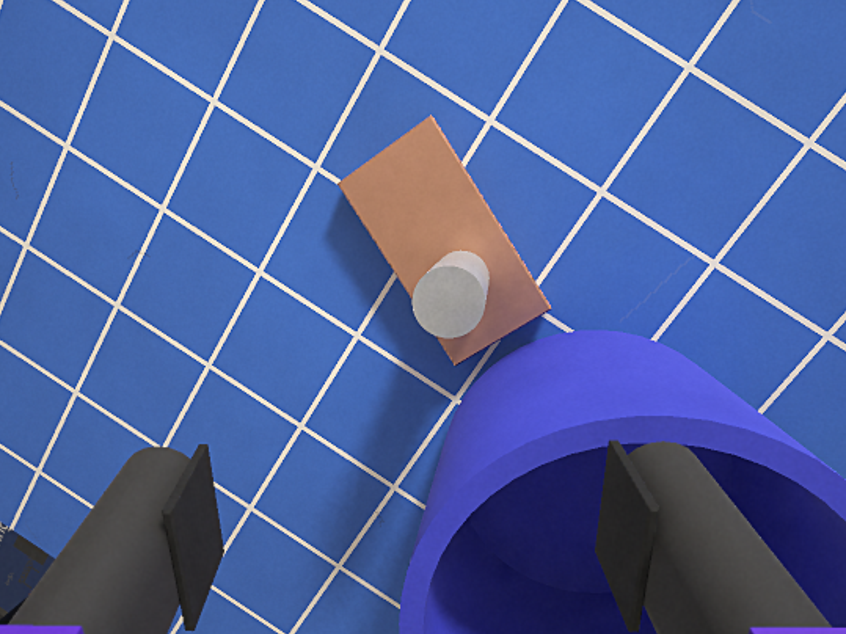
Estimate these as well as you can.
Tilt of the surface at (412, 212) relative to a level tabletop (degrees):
0
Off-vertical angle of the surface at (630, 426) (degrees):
89
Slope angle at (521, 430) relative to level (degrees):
89
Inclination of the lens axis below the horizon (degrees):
78
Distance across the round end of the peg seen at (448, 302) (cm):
1.5
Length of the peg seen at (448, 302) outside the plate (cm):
4.3
